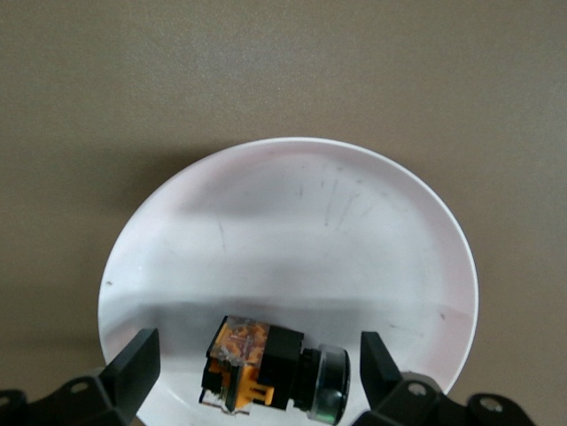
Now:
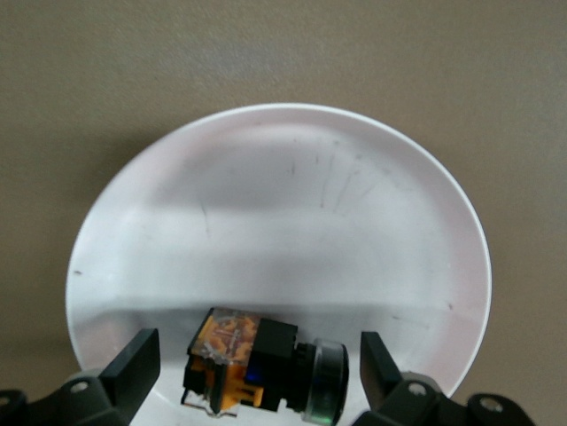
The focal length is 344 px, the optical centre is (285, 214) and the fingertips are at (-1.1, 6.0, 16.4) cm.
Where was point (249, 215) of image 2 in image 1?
[261, 232]
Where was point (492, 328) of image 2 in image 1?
[481, 336]
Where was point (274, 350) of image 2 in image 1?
[283, 354]
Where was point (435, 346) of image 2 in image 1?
[429, 352]
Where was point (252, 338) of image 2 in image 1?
[263, 343]
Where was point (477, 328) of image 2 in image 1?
[467, 337]
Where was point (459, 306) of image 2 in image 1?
[450, 316]
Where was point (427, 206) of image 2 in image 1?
[420, 226]
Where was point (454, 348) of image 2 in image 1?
[446, 354]
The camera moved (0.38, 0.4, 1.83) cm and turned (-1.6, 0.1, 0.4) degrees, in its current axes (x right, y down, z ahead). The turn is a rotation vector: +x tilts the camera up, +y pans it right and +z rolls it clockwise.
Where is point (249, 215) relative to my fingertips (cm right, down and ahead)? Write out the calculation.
Same point in image 1: (261, 232)
Lens distortion: small
With the camera's turn undone = (261, 232) rotated by (1.6, -0.1, -0.4) degrees = (261, 223)
Disparity in x = 261 − 249 = 12 px
Pixels from centre = 261 − 285 = -24 px
Depth = (focal length × move right − pixels from centre × move ahead) ÷ disparity = (344 × 0.38 − (-24) × 1.83) ÷ 12 = (130.72 − (-43.92)) ÷ 12 = 174.64 ÷ 12 = 14.6 cm
Right of the camera = (x − centre x) × depth ÷ focal length = (249 − 285) × 14.6 ÷ 344 = -1.5 cm
Down from the camera = (y − centre y) × depth ÷ focal length = (215 − 214) × 14.6 ÷ 344 = 0.0 cm
From the fingertips = (right, down, depth) − fingertips = (-1.5, 0.0, 14.6) − (-1.1, 6.0, 16.4) = (-0.4, -6.0, -1.8) cm
Would the fingertips close on that exact spot? no
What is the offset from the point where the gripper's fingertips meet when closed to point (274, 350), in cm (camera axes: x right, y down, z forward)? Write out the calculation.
Same point in image 1: (283, 354)
Lens distortion: small
With the camera's turn undone = (283, 354) rotated by (1.6, -0.1, -0.4) degrees = (283, 343)
Disparity in x = 283 − 274 = 9 px, too small to triangulate
Estimated depth ≈ 14.5 cm
Right of the camera = (x − centre x) × depth ÷ focal length = (274 − 285) × 14.5 ÷ 344 = -0.5 cm
Down from the camera = (y − centre y) × depth ÷ focal length = (350 − 214) × 14.5 ÷ 344 = 5.7 cm
From the fingertips = (right, down, depth) − fingertips = (-0.5, 5.7, 14.5) − (-1.1, 6.0, 16.4) = (0.6, -0.3, -1.9) cm
Would the fingertips close on that exact spot? yes
